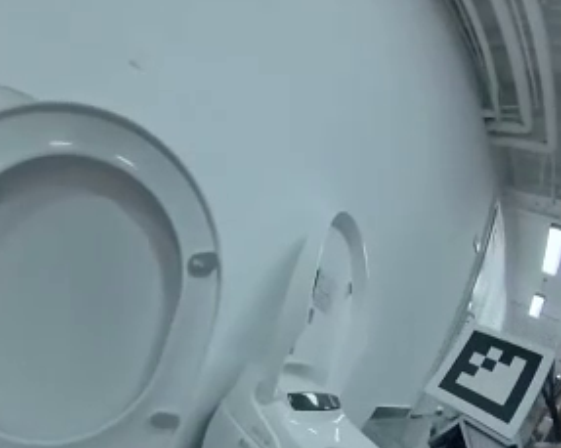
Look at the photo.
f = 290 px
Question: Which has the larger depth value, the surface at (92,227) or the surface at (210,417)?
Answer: the surface at (210,417)

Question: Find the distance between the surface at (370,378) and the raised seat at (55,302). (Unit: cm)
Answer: I'd say 153.9 cm.

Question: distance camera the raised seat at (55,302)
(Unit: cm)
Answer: Depth: 22.1 cm.

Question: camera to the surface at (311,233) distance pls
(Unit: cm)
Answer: That's 84.5 cm.

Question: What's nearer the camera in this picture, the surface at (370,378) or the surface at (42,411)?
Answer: Pretty sure it's the surface at (42,411).

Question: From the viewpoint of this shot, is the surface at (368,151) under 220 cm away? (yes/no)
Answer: yes

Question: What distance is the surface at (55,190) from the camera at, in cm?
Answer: About 23.3 cm.

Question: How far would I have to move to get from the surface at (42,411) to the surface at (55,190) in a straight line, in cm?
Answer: Straight line: 23.3 cm.

